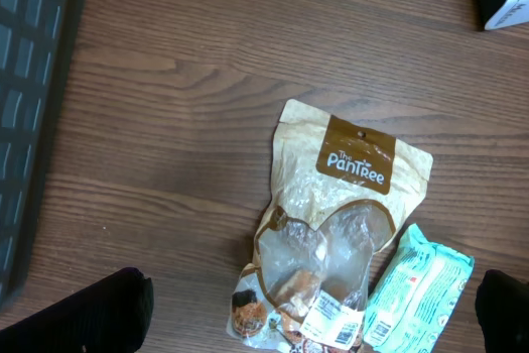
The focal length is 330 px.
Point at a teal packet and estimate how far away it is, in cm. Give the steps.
Location: (414, 298)
Edges: (381, 279), (449, 316)
Size in pixels = √((449 - 381)² + (316 - 279)²) = 77 px
Actual size ≈ 7.4 cm
Depth = focal length · actual size / size in pixels = 330 · 7.4 / 77 = 31.7 cm
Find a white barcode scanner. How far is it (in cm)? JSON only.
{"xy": [510, 6], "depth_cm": 28.7}
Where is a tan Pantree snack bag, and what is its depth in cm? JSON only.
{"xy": [351, 174], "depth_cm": 28.5}
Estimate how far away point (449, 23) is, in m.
0.327
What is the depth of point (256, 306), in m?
0.282
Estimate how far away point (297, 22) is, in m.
0.313
